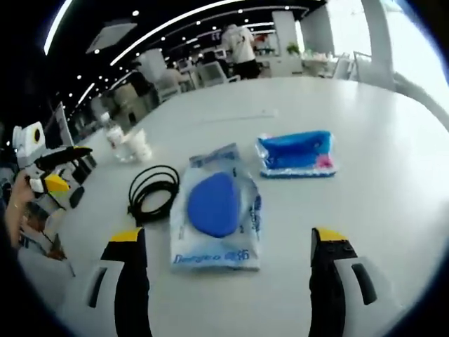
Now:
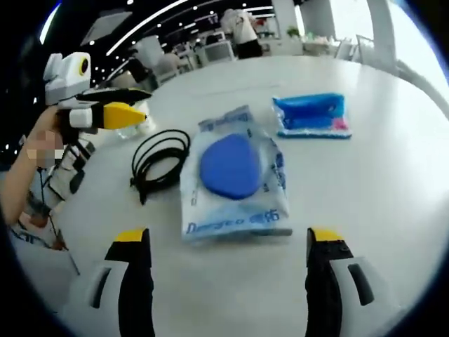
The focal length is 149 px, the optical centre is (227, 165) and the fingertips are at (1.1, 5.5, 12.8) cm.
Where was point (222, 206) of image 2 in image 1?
[204, 242]
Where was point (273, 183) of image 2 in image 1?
[248, 226]
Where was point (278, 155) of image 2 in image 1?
[257, 197]
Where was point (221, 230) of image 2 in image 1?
[201, 263]
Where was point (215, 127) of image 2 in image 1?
[204, 164]
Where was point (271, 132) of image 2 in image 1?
[254, 172]
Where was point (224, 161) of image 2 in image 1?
[208, 201]
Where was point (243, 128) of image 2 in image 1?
[229, 167]
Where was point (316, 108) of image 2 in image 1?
[301, 146]
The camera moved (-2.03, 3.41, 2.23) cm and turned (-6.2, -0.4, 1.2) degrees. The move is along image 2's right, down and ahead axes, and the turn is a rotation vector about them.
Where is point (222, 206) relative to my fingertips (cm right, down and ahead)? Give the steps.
Match in image 1: (204, 242)
Lens distortion: too large to triangulate
Depth by eye ≈ 15.4 cm
Right of the camera = (x - centre x) * depth / focal length = (222 - 227) * 15.4 / 149 = -0.5 cm
Down from the camera = (y - centre y) * depth / focal length = (206 - 165) * 15.4 / 149 = 4.2 cm
From the fingertips = (right, down, depth) - fingertips = (-0.5, 4.2, 15.4) - (1.1, 5.5, 12.8) = (-1.6, -1.3, 2.6) cm
Between the fingers? no
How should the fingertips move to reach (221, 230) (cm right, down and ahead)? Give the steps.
Match in image 1: (201, 263)
Lens distortion: too large to triangulate
Depth by eye ≈ 12.0 cm
Right of the camera ≈ -0.5 cm
Down from the camera ≈ 5.5 cm
From the fingertips = (right, down, depth) - fingertips = (-0.5, 5.5, 12.0) - (1.1, 5.5, 12.8) = (-1.6, 0.0, -0.8) cm
Between the fingers? yes
